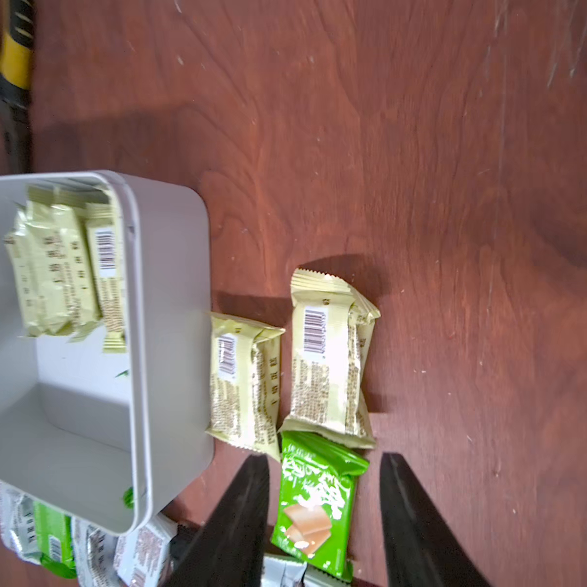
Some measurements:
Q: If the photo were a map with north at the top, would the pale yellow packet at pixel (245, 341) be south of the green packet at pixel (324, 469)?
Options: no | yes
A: no
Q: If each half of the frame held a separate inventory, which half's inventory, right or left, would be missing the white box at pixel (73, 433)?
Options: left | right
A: right
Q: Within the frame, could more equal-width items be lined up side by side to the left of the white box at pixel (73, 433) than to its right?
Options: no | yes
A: no
